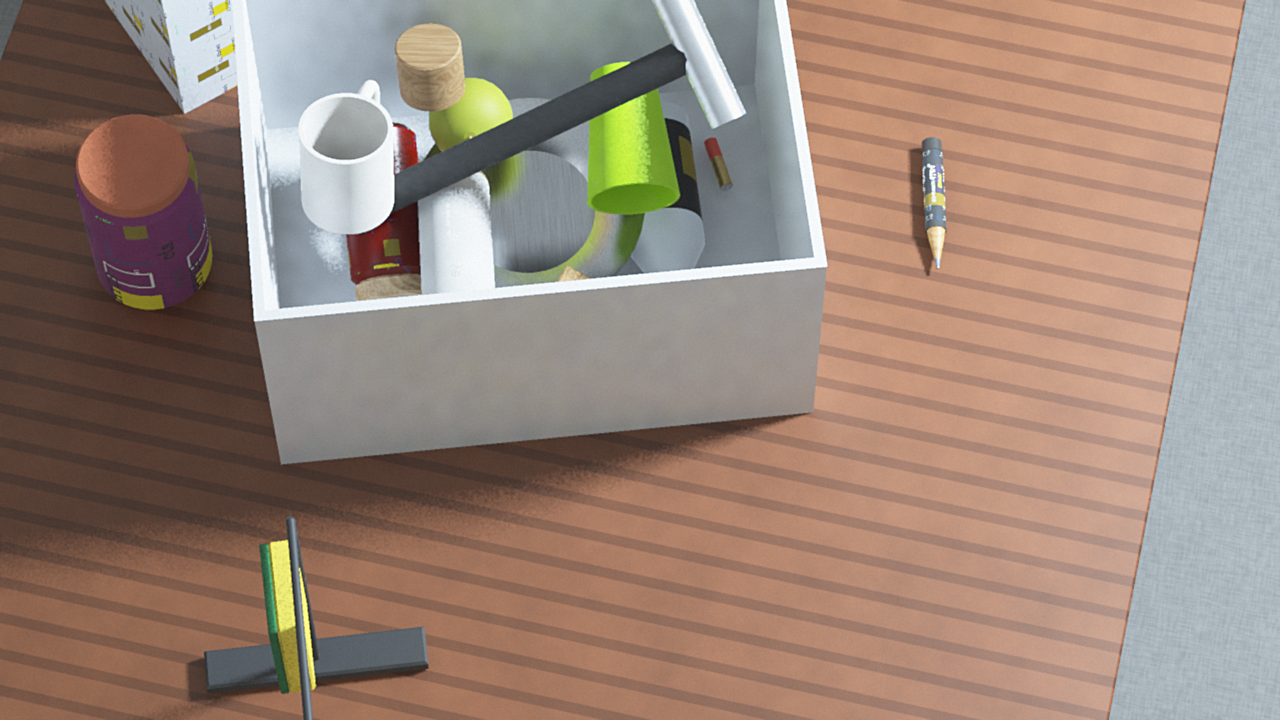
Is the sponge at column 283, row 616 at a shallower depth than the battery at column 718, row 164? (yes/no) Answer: yes
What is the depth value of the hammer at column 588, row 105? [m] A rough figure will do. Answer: roughly 2.6 m
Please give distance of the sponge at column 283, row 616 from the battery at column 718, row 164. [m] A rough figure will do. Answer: roughly 0.6 m
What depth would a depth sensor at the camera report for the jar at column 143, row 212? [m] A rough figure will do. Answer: roughly 2.7 m
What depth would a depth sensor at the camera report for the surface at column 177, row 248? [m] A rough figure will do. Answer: roughly 2.7 m
